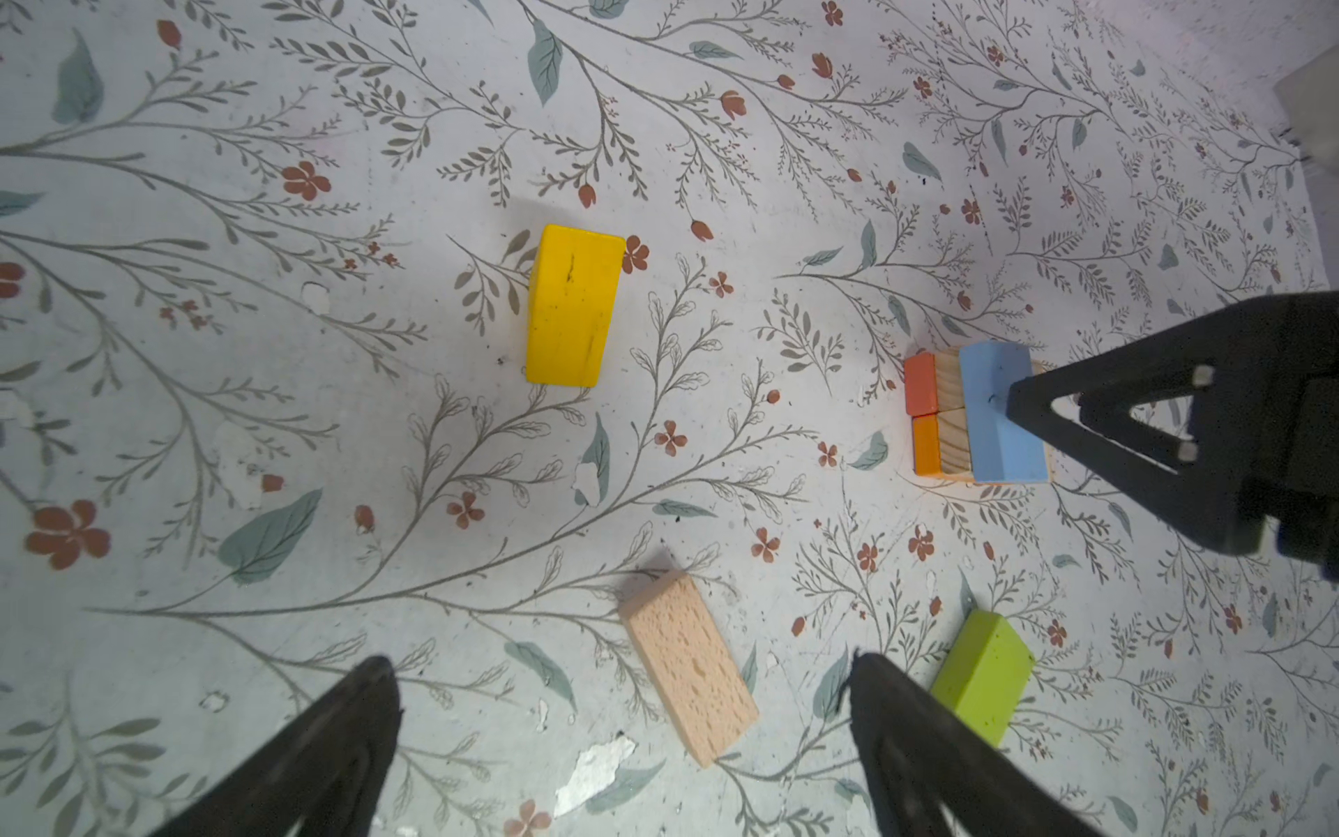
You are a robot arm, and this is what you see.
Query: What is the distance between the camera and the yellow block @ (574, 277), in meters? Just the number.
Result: 0.169
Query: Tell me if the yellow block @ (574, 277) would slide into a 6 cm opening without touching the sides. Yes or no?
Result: yes
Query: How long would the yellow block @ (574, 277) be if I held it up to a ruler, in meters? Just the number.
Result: 0.057
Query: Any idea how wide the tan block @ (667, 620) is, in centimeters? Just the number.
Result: 3.1
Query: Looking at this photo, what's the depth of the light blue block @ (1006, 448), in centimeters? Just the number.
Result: 20.8
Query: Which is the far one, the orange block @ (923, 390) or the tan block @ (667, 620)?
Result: orange block
